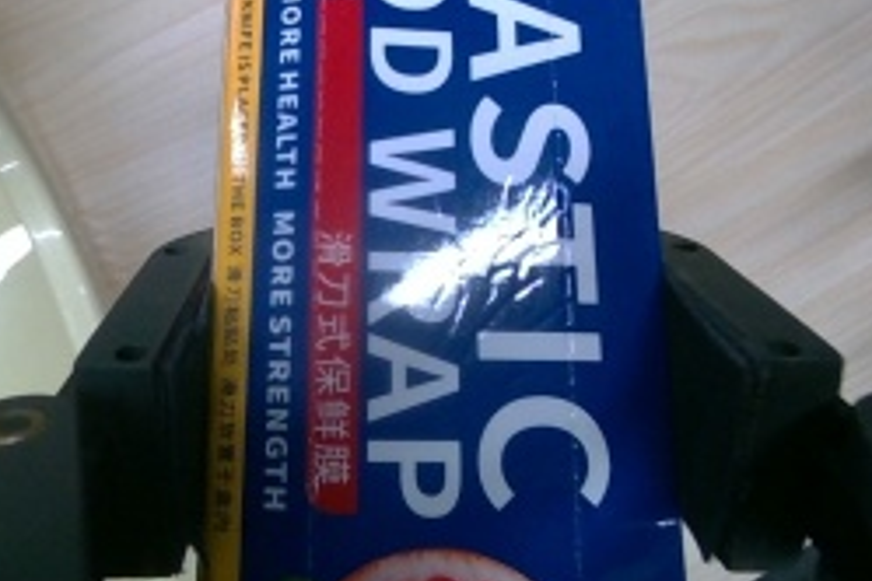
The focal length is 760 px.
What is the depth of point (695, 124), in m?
0.383
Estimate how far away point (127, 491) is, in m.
0.072
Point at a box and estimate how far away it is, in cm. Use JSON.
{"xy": [439, 505], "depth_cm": 8.1}
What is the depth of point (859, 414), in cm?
6.7
